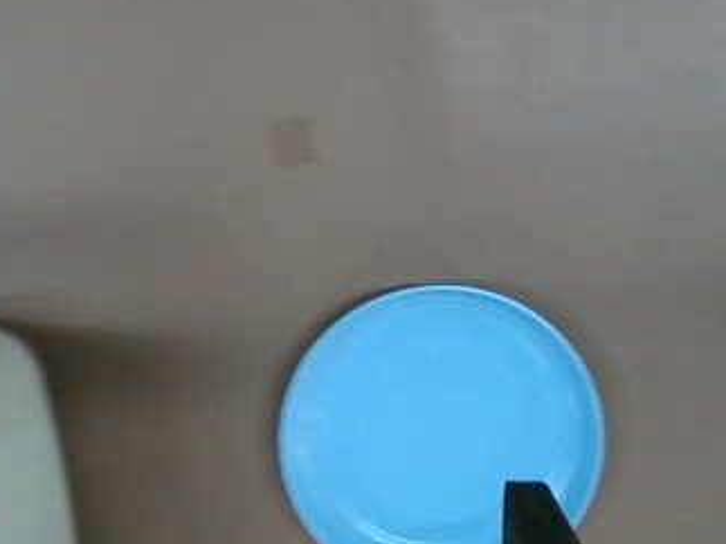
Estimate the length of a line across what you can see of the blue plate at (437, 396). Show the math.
Real size ≈ 20.1 cm
Opposite edges: (311, 534), (565, 337)
Size in the image = √((565 - 311)² + (534 - 337)²) = 321 px
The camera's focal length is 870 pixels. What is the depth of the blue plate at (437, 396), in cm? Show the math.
Depth = focal length × real size / size in the image = 870 × 20.1 / 321 = 54.5 cm
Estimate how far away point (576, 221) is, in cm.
54.8
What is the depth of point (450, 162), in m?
0.547
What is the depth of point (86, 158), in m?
0.552
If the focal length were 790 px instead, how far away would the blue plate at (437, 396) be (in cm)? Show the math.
Depth = focal length × real size / size in the image = 790 × 20.1 / 321 = 49.5 cm
